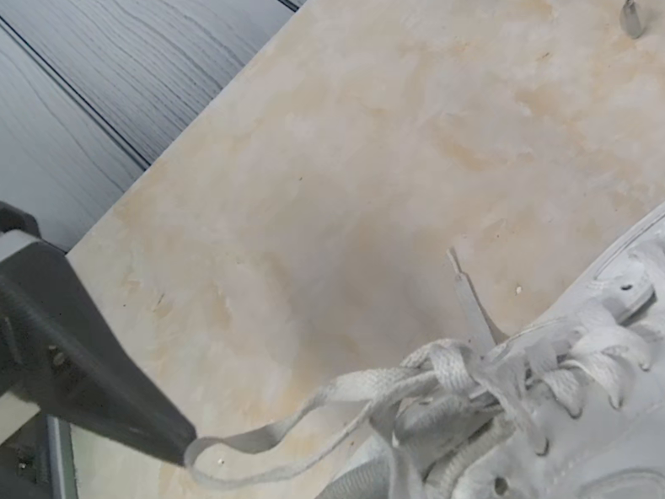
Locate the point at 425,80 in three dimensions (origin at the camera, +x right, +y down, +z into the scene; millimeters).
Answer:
(70, -112, 405)

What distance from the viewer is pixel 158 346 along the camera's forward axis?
0.450 meters

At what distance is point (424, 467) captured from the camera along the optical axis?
0.141 meters

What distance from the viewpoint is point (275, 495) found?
31.0 centimetres

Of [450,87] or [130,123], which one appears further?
[130,123]

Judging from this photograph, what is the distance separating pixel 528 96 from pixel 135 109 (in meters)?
0.458

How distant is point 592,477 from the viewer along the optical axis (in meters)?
0.138

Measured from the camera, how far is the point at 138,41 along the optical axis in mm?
631

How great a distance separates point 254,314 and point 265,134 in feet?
0.565

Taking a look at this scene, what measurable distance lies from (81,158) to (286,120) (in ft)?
0.920

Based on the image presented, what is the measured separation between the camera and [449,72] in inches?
15.43

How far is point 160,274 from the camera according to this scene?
499mm

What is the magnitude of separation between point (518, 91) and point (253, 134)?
254 mm

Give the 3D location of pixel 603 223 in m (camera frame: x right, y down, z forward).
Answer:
(0.133, -0.012, 0.258)

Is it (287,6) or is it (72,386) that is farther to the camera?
(287,6)

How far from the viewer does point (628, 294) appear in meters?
0.163

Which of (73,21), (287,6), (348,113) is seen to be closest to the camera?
(348,113)

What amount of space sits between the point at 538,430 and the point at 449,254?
0.181 m

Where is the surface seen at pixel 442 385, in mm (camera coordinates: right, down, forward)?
(29, 33, 143)

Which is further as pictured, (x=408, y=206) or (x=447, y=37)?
(x=447, y=37)

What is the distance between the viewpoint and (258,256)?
42.6 cm

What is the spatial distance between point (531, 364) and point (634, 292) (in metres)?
0.044

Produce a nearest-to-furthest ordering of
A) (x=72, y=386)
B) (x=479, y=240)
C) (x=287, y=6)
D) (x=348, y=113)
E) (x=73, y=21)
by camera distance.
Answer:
1. (x=72, y=386)
2. (x=479, y=240)
3. (x=348, y=113)
4. (x=73, y=21)
5. (x=287, y=6)
